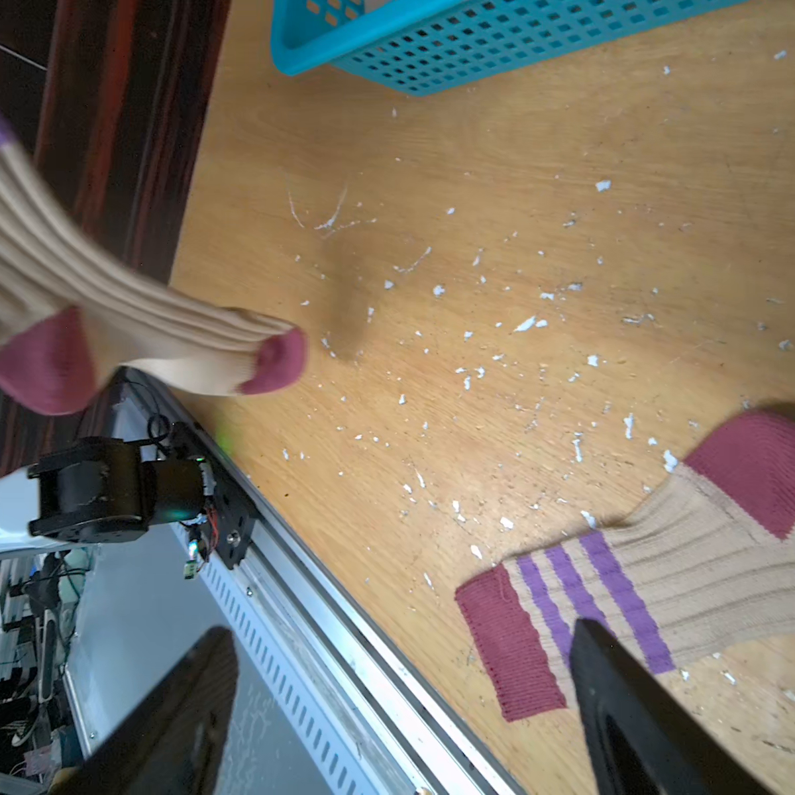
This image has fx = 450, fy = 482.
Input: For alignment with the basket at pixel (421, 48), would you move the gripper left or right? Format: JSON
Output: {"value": "right"}
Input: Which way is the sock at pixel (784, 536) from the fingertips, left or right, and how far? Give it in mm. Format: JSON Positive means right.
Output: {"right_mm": 165}
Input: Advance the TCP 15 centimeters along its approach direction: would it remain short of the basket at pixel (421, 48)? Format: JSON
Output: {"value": true}
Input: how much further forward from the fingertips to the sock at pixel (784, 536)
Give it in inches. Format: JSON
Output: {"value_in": 3.2}
